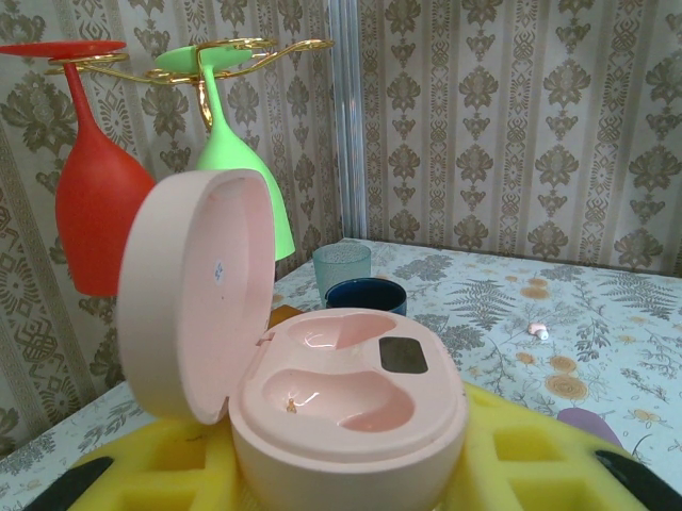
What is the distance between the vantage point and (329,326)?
0.304ft

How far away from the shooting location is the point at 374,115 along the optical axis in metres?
0.84

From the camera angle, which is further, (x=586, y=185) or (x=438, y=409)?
(x=586, y=185)

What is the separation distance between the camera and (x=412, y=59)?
0.77 metres

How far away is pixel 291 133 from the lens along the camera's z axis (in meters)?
0.73

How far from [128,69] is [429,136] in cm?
53.5

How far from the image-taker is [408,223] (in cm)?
89.0

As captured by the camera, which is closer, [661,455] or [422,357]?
[422,357]

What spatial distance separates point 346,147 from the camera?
2.854ft

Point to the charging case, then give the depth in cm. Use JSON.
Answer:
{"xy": [341, 395], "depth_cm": 6.9}

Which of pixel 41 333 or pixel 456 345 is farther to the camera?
pixel 456 345

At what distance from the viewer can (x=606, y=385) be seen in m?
0.42

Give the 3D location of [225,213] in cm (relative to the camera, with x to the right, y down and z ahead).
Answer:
(-2.4, -0.9, 8.4)

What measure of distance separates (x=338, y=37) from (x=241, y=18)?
25.7cm

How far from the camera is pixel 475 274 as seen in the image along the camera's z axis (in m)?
0.70

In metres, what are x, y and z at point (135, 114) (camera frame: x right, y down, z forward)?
(-0.238, -0.162, 0.470)

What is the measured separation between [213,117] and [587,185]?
0.64m

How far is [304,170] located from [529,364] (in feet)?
1.67
